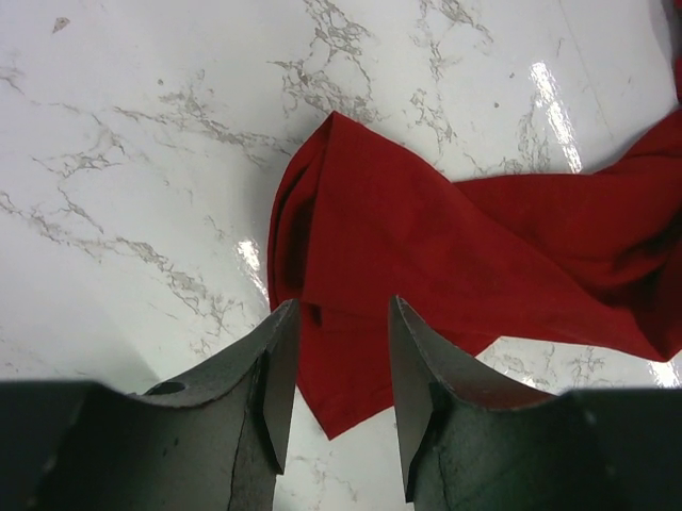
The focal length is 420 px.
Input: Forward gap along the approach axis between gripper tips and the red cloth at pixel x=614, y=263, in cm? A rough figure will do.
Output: 11 cm.
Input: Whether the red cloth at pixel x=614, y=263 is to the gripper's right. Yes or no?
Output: Yes.
